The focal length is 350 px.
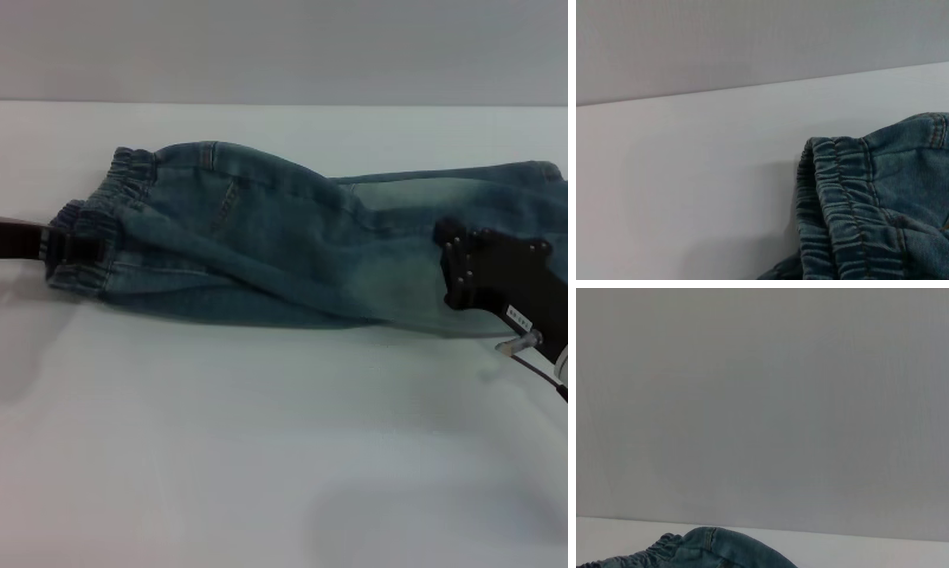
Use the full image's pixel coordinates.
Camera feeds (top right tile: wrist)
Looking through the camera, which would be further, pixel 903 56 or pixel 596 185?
pixel 903 56

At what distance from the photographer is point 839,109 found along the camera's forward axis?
0.361m

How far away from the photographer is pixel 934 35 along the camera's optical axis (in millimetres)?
382

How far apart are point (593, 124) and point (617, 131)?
2.7cm

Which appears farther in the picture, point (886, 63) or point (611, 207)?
point (886, 63)

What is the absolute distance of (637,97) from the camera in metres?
0.361

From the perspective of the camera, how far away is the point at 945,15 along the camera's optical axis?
1.197 feet

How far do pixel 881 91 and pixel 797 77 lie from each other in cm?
9.0

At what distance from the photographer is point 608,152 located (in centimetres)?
31.3

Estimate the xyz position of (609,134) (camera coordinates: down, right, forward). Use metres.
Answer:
(-0.007, -0.137, 0.328)

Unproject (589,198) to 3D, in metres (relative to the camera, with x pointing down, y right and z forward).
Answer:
(0.045, -0.133, 0.282)

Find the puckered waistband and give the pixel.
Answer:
(838,204)

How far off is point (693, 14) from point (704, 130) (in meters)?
0.103

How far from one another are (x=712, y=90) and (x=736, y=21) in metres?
0.083

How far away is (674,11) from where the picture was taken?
0.294m

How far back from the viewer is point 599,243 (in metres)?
0.262

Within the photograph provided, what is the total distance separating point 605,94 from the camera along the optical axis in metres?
0.351

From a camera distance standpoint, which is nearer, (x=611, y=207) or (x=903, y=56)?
(x=611, y=207)
